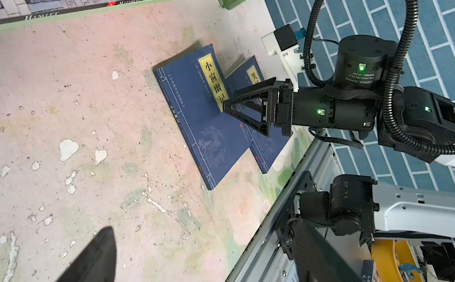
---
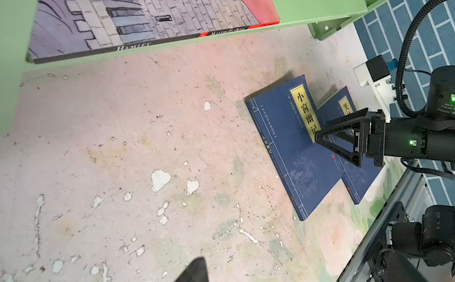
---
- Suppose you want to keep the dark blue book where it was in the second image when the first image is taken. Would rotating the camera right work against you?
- yes
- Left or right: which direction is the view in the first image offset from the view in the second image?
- right
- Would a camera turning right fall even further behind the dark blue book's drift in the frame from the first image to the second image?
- no
